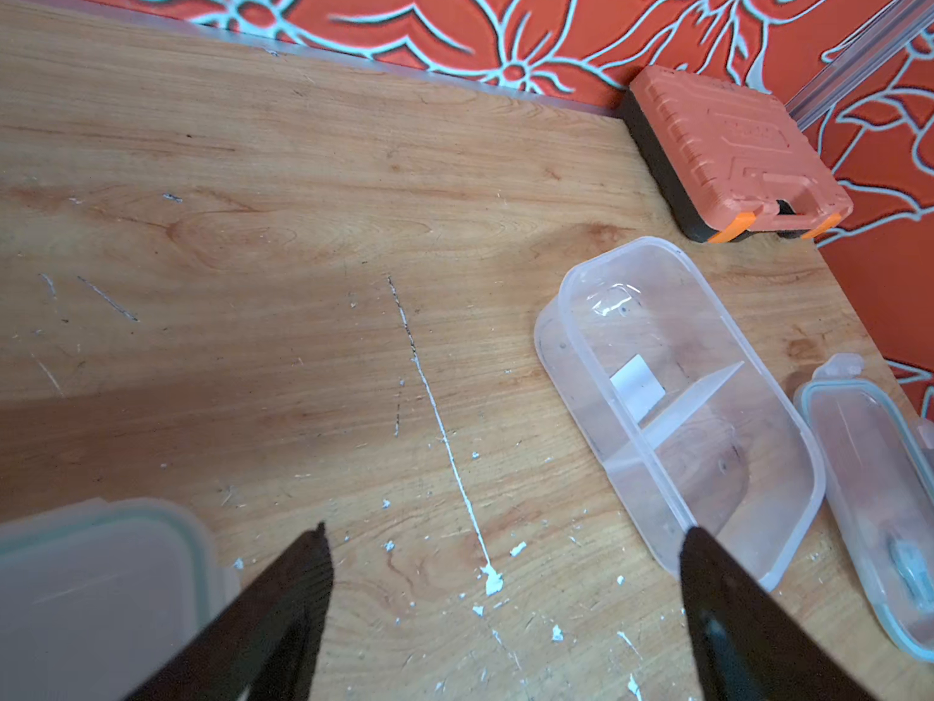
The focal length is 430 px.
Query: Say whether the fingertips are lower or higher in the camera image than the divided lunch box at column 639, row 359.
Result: lower
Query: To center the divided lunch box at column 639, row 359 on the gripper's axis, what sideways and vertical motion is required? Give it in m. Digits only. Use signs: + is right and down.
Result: +0.110, +0.098
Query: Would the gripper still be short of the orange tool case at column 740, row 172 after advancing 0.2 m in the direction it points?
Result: yes
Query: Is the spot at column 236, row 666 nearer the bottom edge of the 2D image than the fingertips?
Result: yes
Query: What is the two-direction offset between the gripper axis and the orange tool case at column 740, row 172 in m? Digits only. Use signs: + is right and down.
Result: +0.242, -0.009
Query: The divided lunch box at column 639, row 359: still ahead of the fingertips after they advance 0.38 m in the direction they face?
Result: no
